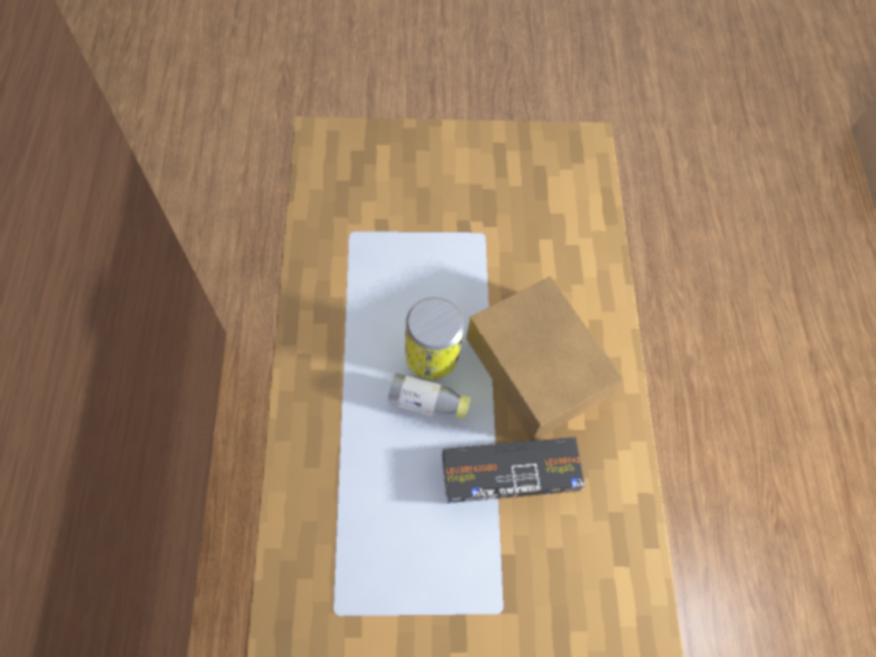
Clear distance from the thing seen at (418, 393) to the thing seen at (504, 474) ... 3.9 centimeters
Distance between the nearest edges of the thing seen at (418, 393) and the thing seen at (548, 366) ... 4.5 centimeters
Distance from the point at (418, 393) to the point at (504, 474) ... 15.1 centimeters
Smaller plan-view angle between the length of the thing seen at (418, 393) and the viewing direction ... 80°
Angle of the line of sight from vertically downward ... 25°
